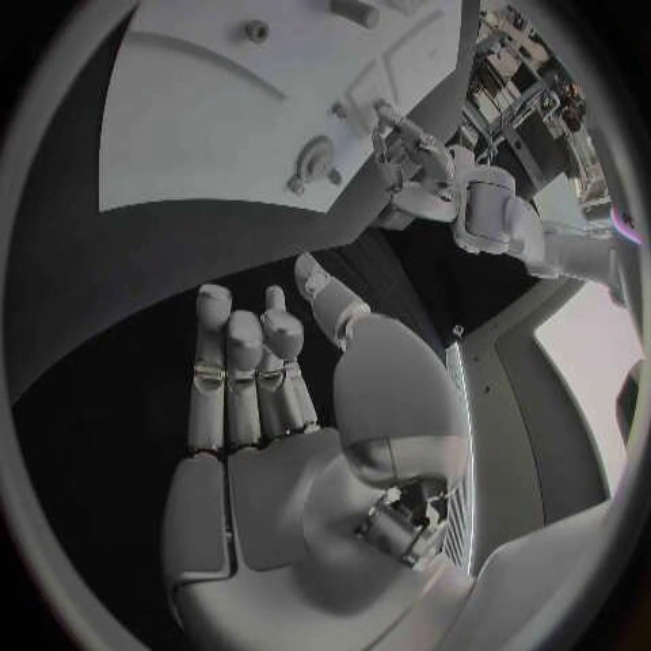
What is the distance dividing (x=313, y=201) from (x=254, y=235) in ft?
0.412

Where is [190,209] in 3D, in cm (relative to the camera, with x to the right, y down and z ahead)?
(-13.7, -9.8, 15.1)

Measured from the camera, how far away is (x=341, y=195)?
38.3cm

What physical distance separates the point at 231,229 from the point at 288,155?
0.368ft

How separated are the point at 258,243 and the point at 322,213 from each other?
17.0 centimetres

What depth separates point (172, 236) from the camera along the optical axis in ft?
0.511

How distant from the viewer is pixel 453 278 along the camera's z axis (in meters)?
2.762

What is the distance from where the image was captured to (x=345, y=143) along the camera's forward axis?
22.9 centimetres

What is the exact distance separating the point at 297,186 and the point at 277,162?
0.046 meters

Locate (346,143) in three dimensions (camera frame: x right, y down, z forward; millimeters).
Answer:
(42, -228, 231)

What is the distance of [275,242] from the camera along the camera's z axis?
1.150 feet

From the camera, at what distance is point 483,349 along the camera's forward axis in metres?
2.523

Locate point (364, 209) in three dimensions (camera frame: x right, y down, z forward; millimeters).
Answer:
(151, -317, 571)

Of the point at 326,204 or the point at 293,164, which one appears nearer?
the point at 293,164

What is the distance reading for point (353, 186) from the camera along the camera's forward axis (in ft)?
1.250

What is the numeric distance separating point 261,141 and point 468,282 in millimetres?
3703

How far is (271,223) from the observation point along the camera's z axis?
0.289 meters

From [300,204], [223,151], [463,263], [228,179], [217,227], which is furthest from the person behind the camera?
[463,263]

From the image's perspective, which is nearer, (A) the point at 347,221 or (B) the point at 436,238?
(A) the point at 347,221

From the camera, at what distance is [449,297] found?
9.646 ft

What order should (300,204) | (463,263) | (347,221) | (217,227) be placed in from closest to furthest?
(217,227)
(300,204)
(347,221)
(463,263)

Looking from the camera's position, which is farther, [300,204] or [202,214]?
[300,204]

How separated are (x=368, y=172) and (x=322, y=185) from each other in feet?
0.522
